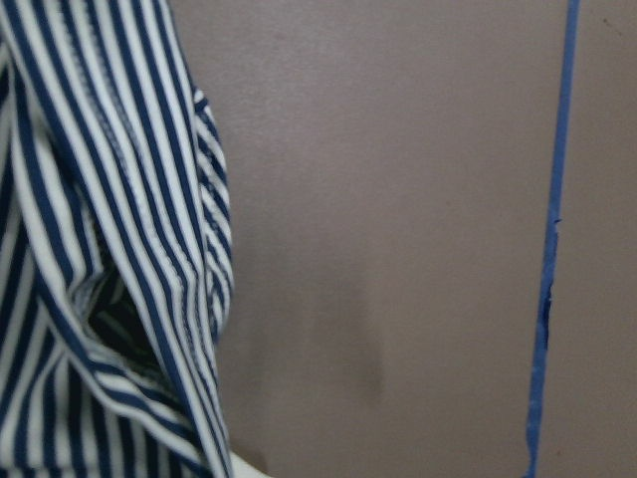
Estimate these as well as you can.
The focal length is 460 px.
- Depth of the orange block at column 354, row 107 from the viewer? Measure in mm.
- I can't find the orange block in this picture.
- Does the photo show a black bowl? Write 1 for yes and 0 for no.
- 0
